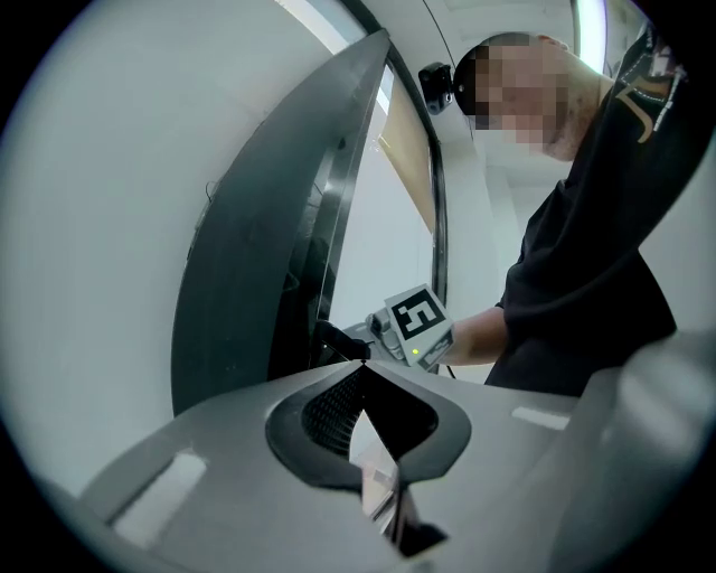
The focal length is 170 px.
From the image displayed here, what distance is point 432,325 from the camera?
0.17 m

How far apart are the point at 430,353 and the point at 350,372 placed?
4.54 inches

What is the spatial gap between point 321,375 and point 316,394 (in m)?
0.02

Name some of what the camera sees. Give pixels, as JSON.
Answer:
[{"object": "handle", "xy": [337, 339]}]

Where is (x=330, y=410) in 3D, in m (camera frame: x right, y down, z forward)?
(-0.016, 0.069, 0.078)

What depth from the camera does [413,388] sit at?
0.250 feet

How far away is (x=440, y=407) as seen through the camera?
0.196 feet

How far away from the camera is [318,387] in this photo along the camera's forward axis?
0.260 feet

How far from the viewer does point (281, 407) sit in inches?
2.41

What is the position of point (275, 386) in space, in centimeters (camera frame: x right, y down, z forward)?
(-4.5, 5.5, 7.6)

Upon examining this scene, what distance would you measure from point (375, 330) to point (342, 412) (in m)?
0.14

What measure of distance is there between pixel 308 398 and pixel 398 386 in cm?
4.6

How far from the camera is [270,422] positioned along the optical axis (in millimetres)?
52

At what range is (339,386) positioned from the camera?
8.6cm

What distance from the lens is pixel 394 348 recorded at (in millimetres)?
198
